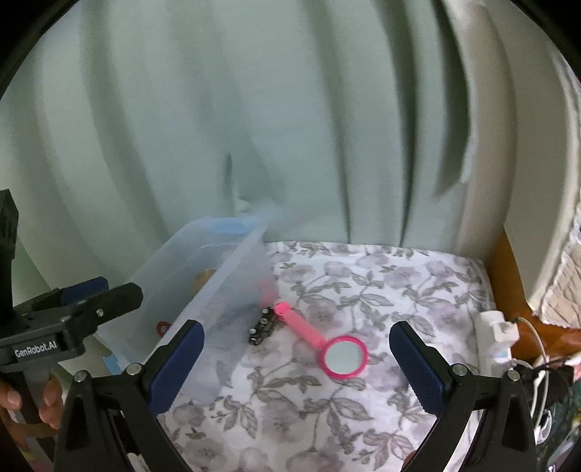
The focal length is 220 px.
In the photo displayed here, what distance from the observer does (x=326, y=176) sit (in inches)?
16.38

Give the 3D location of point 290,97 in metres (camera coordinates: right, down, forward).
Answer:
(-0.007, -0.271, 0.313)

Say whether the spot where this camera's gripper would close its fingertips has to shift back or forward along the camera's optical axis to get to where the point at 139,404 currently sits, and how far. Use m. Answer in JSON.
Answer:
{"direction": "back", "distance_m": 0.084}

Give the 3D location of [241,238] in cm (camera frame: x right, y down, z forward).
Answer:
(-9.8, -3.1, 40.3)

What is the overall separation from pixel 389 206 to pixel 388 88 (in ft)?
0.69

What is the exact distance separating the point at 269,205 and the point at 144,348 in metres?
0.41

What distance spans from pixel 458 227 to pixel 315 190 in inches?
12.16

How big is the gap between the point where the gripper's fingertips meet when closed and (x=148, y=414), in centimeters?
9.8

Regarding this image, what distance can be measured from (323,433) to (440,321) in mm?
247

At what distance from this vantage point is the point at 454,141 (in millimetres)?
245

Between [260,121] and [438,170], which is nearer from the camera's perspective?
[438,170]

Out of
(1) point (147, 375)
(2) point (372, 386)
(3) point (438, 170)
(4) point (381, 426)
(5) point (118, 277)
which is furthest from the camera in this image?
(5) point (118, 277)

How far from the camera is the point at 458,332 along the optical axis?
0.27 metres

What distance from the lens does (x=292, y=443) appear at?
0.696 feet

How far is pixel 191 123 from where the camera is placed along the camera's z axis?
38.0cm

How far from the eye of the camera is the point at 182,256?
420mm

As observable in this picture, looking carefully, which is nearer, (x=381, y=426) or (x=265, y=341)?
(x=381, y=426)

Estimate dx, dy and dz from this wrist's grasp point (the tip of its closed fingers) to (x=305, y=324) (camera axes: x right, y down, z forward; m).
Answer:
(0.016, 0.073, 0.215)

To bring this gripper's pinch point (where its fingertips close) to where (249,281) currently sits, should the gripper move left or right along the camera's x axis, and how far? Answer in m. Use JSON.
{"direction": "left", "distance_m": 0.070}

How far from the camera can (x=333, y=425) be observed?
223mm

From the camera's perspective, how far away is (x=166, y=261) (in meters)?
0.39

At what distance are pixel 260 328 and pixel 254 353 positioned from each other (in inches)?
1.83

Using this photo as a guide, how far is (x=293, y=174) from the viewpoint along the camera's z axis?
410 millimetres

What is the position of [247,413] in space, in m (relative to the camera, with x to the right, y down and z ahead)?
(-0.069, 0.229, 0.258)

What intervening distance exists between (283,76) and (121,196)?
1.273ft

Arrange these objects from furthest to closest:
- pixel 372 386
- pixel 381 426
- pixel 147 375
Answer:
pixel 372 386, pixel 381 426, pixel 147 375

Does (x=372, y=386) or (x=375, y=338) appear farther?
(x=375, y=338)
